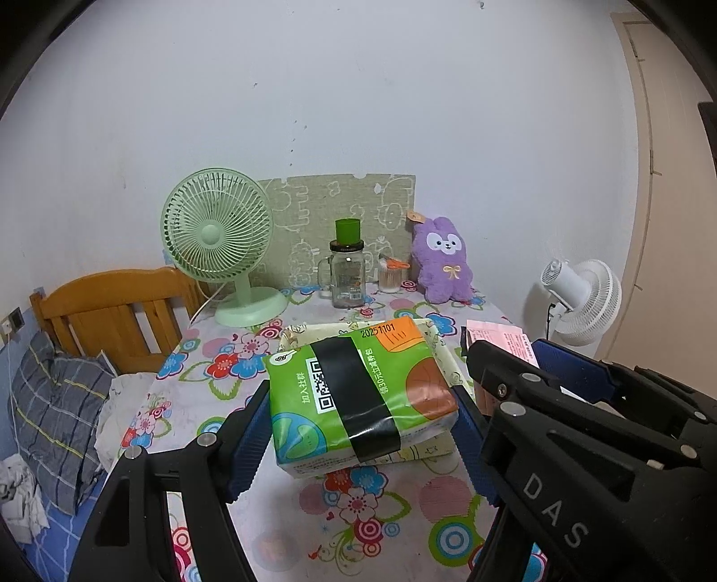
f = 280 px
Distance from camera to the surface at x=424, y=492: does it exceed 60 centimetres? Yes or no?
No.
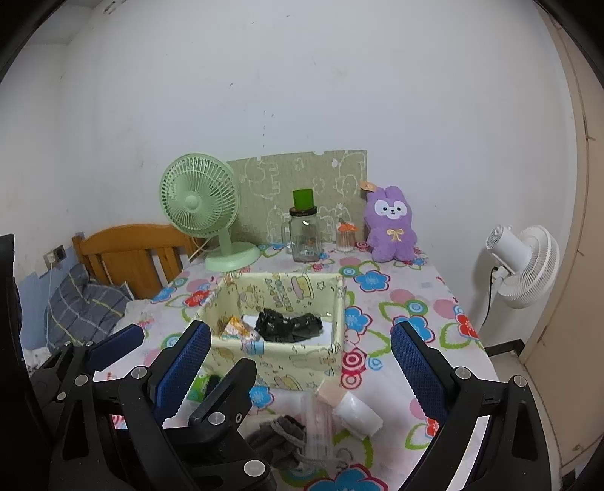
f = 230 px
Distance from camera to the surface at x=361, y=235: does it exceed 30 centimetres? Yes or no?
Yes.
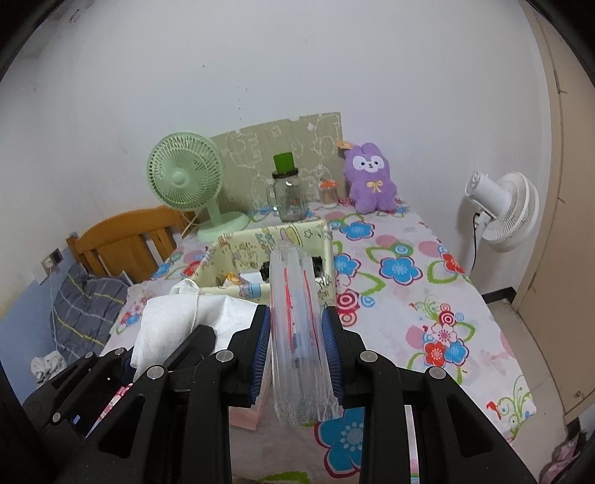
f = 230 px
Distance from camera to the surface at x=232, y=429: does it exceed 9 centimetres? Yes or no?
Yes.
